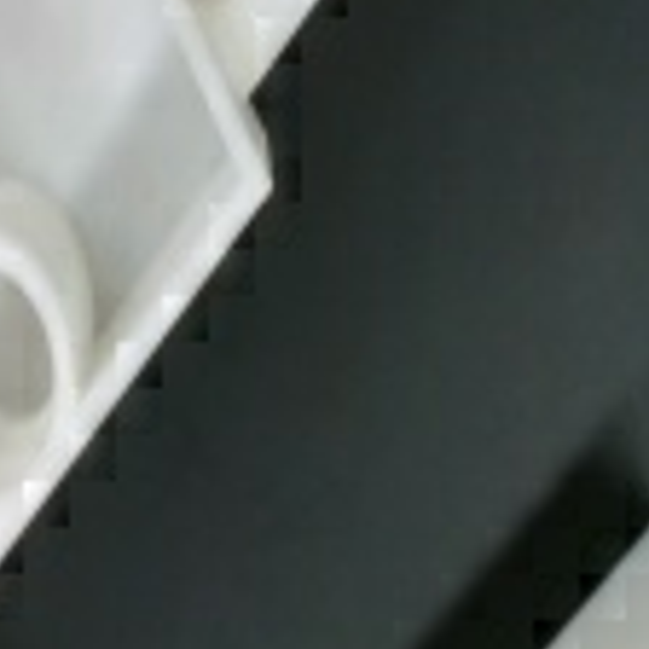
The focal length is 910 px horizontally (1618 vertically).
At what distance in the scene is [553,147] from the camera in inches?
7.70

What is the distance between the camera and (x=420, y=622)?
21.1cm

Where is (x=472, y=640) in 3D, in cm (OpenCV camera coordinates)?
(3.4, 4.1, 21.3)

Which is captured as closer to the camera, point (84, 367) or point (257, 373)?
point (84, 367)

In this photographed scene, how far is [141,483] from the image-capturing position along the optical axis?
0.652 feet

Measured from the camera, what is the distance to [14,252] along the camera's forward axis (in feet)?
0.524

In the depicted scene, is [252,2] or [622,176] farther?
[622,176]

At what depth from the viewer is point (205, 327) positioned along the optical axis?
0.637 feet

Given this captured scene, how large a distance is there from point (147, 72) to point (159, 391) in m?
0.039

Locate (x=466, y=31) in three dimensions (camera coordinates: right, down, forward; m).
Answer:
(0.029, -0.034, 0.190)

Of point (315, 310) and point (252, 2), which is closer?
point (252, 2)

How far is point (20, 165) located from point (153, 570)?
0.190ft

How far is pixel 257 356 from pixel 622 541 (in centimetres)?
8.7

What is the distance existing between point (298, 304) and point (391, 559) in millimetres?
40

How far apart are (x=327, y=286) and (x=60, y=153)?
0.058m

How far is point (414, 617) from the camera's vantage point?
0.690ft

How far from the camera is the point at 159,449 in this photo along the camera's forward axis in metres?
0.198

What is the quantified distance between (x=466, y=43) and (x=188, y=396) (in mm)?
72

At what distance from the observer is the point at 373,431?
0.202 meters

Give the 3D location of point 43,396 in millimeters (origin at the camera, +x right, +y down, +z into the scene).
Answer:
(-59, 9, 190)

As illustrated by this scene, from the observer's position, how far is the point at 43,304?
0.161 m
